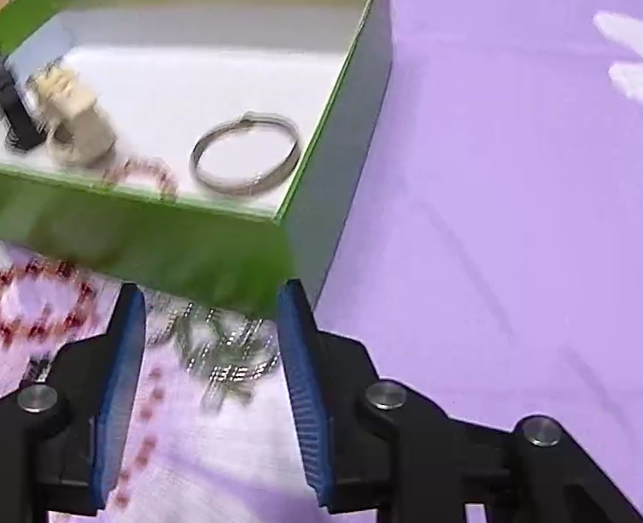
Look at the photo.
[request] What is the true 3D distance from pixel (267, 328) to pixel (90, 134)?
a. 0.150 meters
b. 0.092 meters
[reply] a
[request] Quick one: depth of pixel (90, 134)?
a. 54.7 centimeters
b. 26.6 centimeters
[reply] b
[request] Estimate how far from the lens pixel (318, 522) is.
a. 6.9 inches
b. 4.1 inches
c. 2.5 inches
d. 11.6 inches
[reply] a
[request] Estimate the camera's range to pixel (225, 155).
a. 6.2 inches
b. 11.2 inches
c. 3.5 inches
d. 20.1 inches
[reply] b
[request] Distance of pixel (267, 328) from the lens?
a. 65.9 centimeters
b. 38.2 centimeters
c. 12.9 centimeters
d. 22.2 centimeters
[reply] d
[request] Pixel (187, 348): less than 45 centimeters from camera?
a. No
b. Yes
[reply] b
